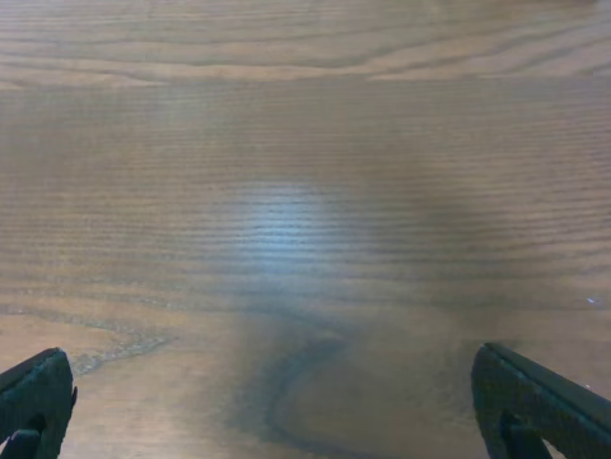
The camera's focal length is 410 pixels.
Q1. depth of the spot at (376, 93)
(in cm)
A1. 27.8 centimeters

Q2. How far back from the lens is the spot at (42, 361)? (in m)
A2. 0.082 meters

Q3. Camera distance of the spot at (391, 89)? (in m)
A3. 0.280 meters

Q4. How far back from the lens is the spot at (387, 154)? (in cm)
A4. 25.1 centimeters

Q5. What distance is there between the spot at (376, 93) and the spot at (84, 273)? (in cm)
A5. 21.0 centimeters

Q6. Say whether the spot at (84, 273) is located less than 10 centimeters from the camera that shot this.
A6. No

